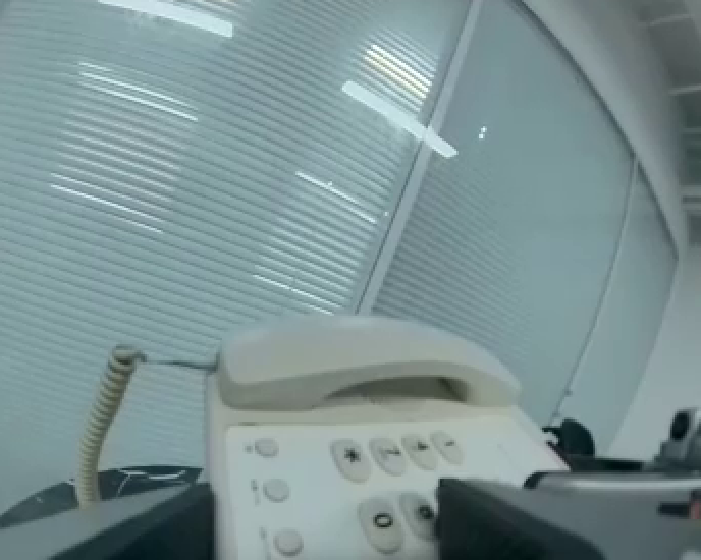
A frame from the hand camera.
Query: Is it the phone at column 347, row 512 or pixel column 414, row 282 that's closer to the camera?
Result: The phone at column 347, row 512
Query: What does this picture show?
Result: A cream corded desk telephone with a keypad sits in front of large glass panels with blinds, with dark gripper parts at the bottom edge.
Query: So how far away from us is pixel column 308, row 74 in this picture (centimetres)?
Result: 68.4cm
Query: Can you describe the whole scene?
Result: A pale corded telephone stands close to the camera, with its handset resting on top and a coiled cord on the left. Behind it is a tilted view of tall glass panels with horizontal blinds and reflections of ceiling lights. Dark gripper parts show along the bottom, and some dark and silver objects are at the right.
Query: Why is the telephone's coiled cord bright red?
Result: The coiled cord isn't red; it is a cream or beige colour.
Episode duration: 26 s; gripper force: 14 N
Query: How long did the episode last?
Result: The episode lasted 26 s.
